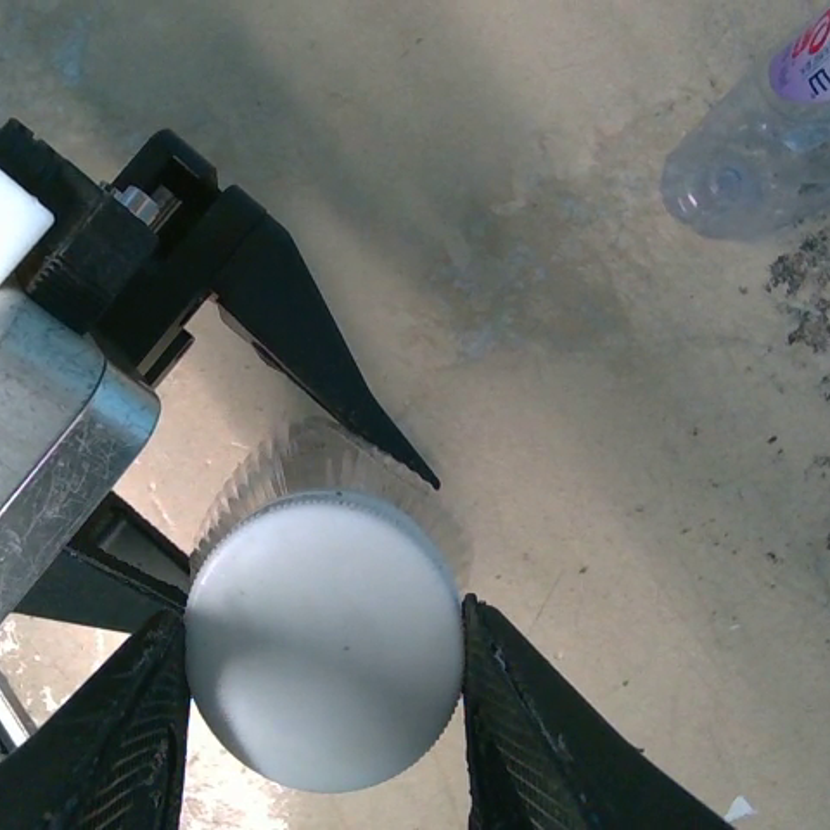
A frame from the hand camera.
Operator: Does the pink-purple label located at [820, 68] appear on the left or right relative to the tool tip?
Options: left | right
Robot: right
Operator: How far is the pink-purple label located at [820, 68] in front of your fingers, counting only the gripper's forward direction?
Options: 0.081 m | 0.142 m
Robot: 0.142 m
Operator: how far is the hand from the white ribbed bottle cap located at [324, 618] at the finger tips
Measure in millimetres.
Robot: 8 mm
